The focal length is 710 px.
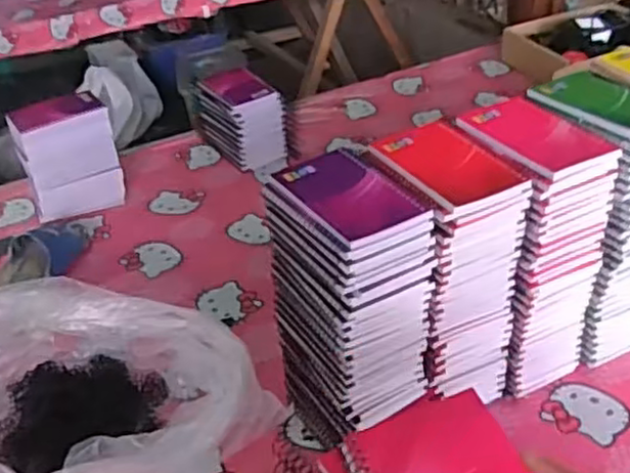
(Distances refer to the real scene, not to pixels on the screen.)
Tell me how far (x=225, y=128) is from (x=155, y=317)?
20.10 inches

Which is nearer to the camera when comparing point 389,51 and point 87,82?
point 87,82

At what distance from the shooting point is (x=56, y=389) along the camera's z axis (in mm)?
776

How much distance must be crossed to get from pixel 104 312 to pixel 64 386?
3.52 inches

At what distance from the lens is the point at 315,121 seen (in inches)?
54.37

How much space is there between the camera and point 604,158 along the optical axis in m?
0.647

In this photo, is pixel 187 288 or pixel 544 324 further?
pixel 187 288

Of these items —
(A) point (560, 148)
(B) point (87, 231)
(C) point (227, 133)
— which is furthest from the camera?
(C) point (227, 133)

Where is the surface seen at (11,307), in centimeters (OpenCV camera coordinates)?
(-34.4, 8.1, 80.8)

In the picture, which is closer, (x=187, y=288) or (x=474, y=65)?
(x=187, y=288)

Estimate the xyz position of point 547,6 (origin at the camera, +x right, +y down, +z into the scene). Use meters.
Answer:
(0.778, -0.768, 2.390)

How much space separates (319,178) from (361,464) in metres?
0.307

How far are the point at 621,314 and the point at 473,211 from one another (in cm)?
31.1

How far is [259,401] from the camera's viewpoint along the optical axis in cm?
77.9

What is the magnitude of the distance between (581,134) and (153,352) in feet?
1.743

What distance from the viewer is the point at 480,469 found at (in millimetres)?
369

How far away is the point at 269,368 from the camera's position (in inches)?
33.29

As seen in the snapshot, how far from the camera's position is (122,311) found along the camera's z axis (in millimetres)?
810

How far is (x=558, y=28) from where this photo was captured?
1.528m

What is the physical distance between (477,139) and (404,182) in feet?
0.323

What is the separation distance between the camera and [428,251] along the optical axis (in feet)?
1.973

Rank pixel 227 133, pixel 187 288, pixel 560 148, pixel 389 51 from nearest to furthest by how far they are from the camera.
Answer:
pixel 560 148, pixel 187 288, pixel 227 133, pixel 389 51

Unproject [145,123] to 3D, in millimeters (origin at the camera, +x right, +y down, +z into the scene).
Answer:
(-649, -433, 2734)
